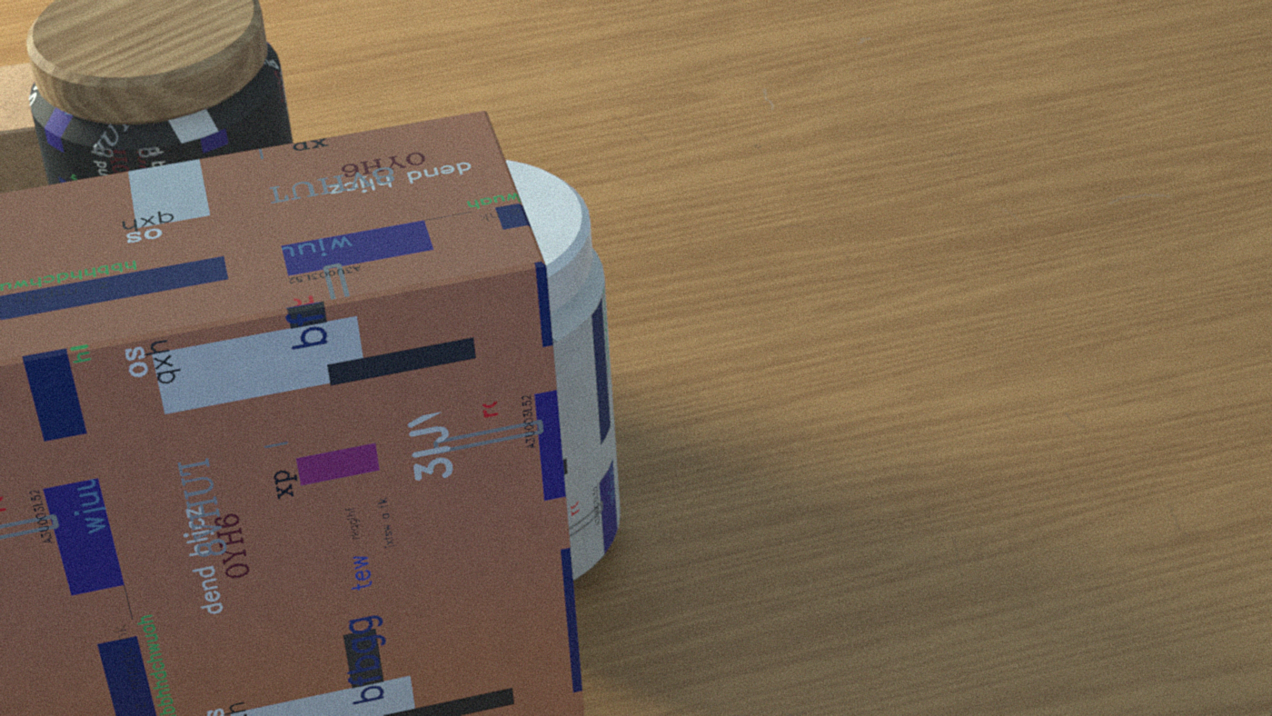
<question>91 centimetres: is point (1054,511) farther than that from the camera? Answer yes or no.</question>
<answer>No</answer>
<question>camera distance: point (996,67) less than point (709,409)? Answer yes or no.</question>
<answer>No</answer>
<question>What depth would a depth sensor at the camera report for point (32,14)? Round it. Spell it out.</question>
<answer>Ninety-two centimetres</answer>
<question>Tell me how much more distant point (1083,162) is than point (272,393). Round it. Spell it out.</question>
<answer>Thirty-six centimetres</answer>
<question>distance point (272,393) and point (996,67)
Round it. Spell it out.</question>
<answer>Forty-seven centimetres</answer>
<question>So how far is point (32,14) from point (17,492)? Round it. Spell it out.</question>
<answer>Fifty-one centimetres</answer>
